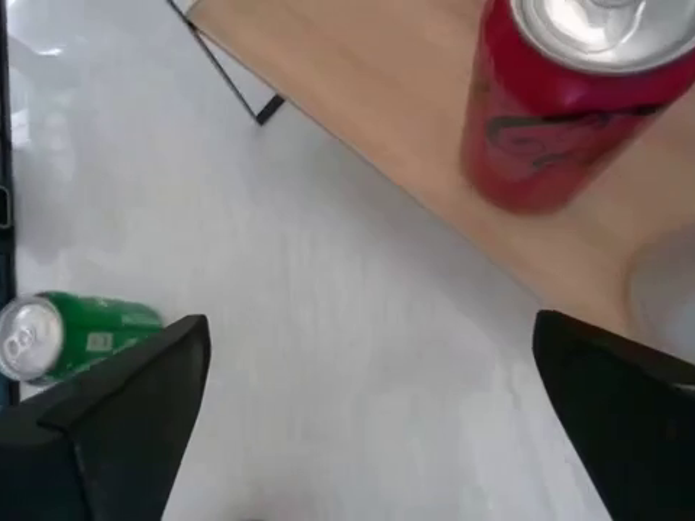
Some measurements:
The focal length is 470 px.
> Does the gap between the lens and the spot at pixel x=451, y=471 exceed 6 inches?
yes
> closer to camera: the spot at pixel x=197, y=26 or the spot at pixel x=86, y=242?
the spot at pixel x=197, y=26
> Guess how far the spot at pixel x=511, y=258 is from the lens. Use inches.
9.5 inches
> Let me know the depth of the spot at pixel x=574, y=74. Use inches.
4.9 inches
